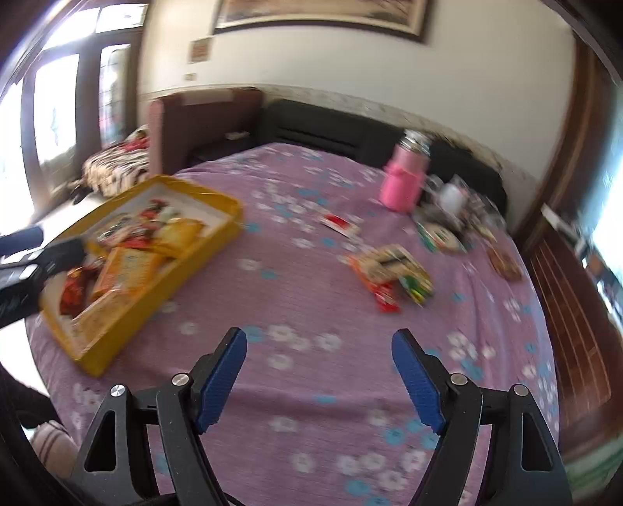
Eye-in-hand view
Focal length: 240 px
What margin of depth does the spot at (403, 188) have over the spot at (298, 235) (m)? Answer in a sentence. The spot at (403, 188) sits deeper in the scene than the spot at (298, 235), by 0.096 m.
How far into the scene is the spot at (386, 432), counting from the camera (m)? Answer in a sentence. The spot at (386, 432) lies at roughly 0.177 m from the camera.
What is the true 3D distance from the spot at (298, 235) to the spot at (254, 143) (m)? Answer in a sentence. The spot at (298, 235) and the spot at (254, 143) are 1.446 m apart.
